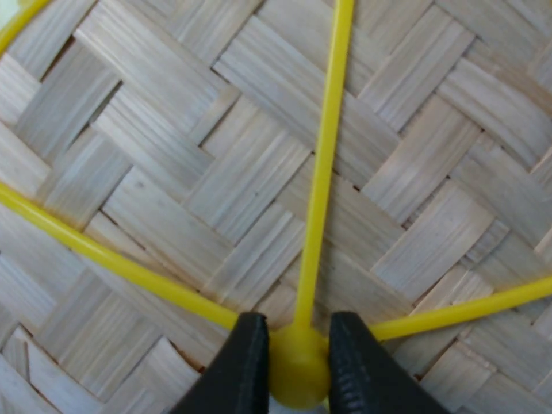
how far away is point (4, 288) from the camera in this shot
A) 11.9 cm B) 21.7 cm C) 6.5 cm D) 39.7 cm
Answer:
A
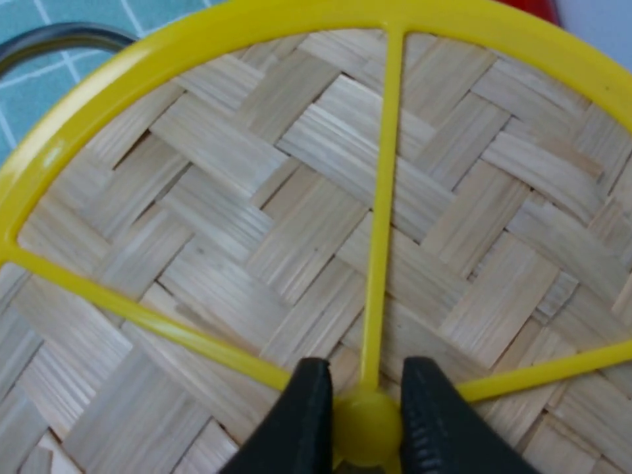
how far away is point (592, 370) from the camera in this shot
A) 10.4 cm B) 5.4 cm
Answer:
A
